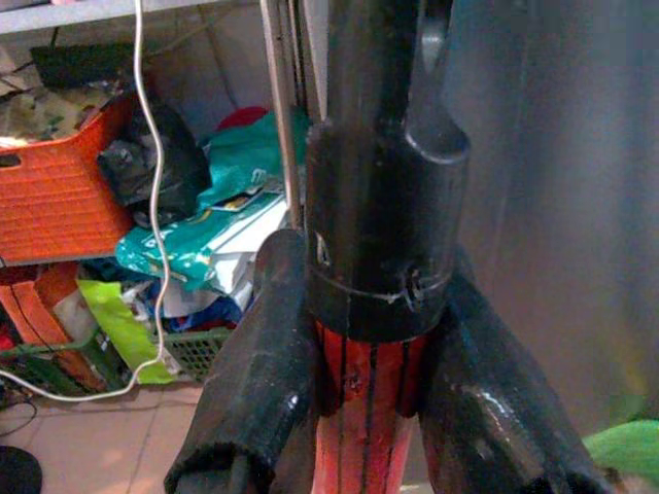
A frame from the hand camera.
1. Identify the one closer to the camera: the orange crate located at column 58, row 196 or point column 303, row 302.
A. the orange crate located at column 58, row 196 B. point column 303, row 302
B. point column 303, row 302
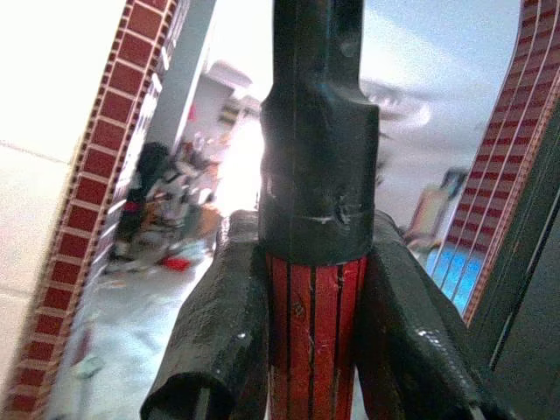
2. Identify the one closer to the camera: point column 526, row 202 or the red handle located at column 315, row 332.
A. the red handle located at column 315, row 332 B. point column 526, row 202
A. the red handle located at column 315, row 332
